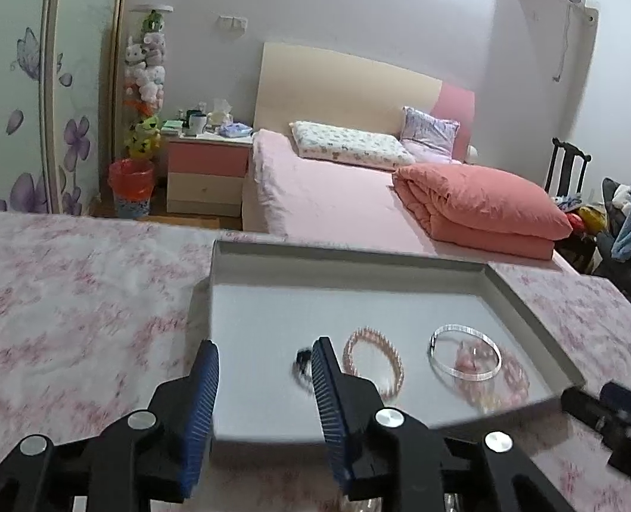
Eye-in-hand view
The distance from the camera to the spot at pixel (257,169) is 167.9 centimetres.
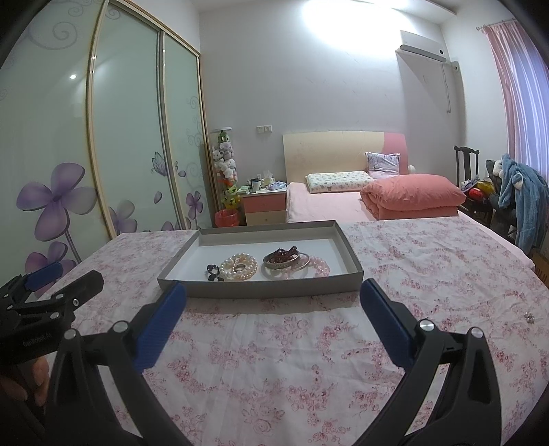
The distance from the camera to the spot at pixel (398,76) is 179.0 centimetres.
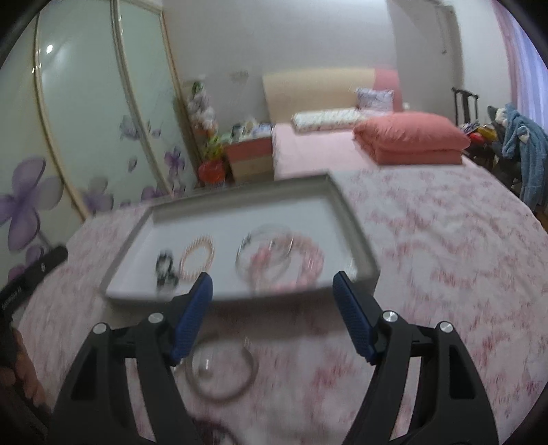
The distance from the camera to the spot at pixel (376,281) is 16.0 centimetres.
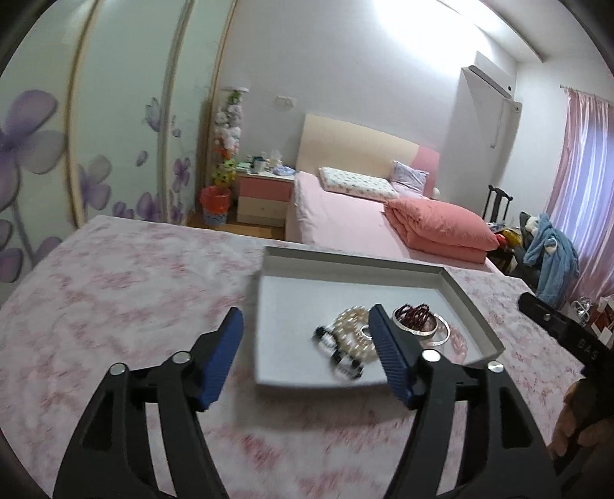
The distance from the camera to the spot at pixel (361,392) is 18.7 centimetres.
